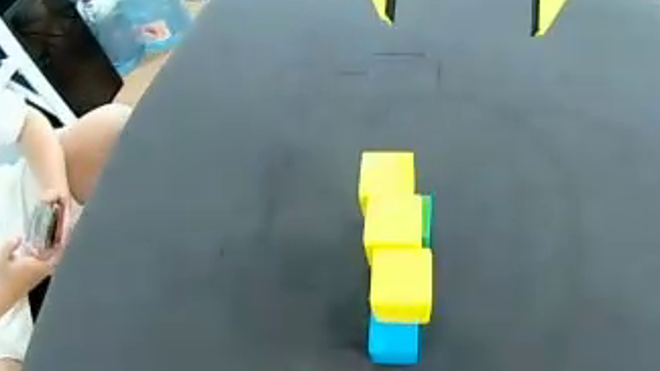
Please work out how wide the yellow cube at (400, 272) is. I need it in millimeters. Number only.
29
